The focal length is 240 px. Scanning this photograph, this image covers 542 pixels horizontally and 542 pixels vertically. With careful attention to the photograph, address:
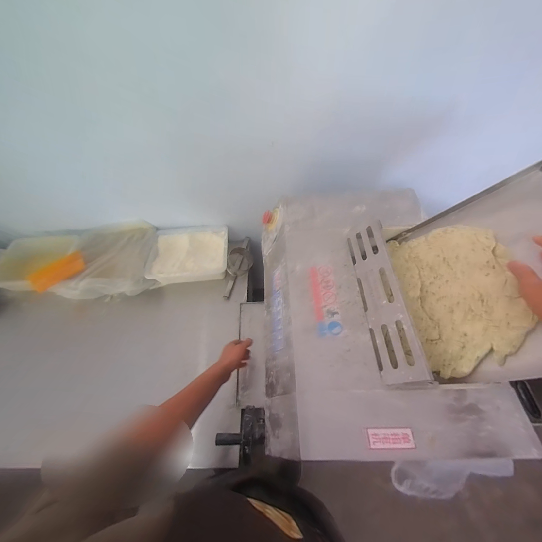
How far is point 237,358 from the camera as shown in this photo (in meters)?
0.636

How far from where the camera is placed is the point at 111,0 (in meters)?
0.612

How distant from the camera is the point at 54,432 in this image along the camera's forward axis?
40.74 inches

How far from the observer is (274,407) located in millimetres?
458

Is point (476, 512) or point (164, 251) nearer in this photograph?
point (164, 251)

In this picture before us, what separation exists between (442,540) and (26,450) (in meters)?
1.822

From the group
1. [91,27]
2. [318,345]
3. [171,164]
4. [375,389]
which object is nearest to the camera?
[375,389]

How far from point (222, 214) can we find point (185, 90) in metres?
0.551

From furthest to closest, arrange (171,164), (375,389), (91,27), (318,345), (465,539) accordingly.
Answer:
(465,539), (171,164), (91,27), (318,345), (375,389)

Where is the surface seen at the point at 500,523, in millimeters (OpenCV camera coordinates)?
(1096, 1205, 1167)

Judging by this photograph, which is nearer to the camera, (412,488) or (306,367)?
(306,367)

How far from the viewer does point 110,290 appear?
98.1cm

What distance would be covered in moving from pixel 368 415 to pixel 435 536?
134.2 centimetres

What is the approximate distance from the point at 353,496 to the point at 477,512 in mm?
588

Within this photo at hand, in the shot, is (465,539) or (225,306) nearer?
(225,306)

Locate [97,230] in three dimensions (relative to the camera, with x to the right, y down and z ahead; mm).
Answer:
(-768, -180, 1081)

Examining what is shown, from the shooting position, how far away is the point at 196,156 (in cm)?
110.8

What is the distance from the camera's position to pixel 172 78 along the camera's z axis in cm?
86.9

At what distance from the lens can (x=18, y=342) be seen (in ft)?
3.399

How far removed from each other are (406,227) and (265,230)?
36.1 cm

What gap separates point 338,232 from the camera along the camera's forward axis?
58.0 cm

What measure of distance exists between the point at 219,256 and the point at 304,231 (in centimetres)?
52.4

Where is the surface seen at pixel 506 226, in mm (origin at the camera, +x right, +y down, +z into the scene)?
(442, -84, 458)
